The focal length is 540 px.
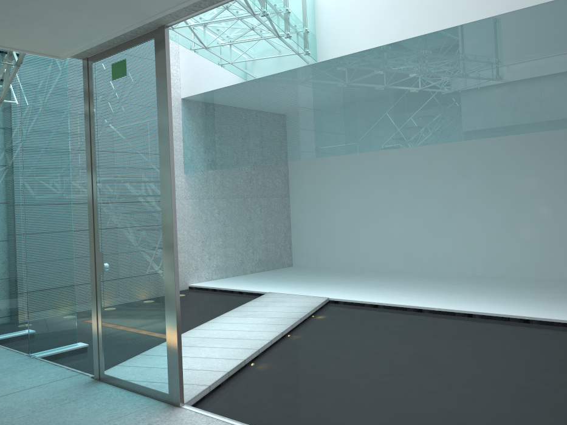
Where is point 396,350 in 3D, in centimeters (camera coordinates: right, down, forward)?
(84, 102, 402)

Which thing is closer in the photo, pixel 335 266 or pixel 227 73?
pixel 227 73

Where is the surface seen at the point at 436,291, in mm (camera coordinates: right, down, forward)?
(1733, 896, 6131)

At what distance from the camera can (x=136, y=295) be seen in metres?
3.13

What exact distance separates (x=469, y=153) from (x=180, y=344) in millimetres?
5544

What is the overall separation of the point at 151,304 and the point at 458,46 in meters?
3.68

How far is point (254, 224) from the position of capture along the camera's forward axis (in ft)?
28.5

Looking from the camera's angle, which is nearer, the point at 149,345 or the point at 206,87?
the point at 149,345

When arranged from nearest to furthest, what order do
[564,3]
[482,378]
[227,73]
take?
[482,378] < [564,3] < [227,73]

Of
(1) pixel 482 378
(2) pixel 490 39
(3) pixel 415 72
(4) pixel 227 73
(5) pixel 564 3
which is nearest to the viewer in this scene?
(1) pixel 482 378

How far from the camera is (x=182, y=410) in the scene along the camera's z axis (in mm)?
2835

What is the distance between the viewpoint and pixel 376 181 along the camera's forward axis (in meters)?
8.22

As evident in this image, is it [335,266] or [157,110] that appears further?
[335,266]

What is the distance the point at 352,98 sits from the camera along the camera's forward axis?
5747mm

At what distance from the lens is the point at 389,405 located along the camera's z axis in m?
2.93

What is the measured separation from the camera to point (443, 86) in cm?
507

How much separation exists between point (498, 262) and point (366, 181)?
2.28 meters

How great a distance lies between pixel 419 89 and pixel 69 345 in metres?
3.82

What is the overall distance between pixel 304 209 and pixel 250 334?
4.87 metres

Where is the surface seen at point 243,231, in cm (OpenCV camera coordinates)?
(-63, 29, 849)

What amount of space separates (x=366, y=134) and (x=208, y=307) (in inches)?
103

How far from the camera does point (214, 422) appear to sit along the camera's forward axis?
105 inches

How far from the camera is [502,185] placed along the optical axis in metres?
7.00
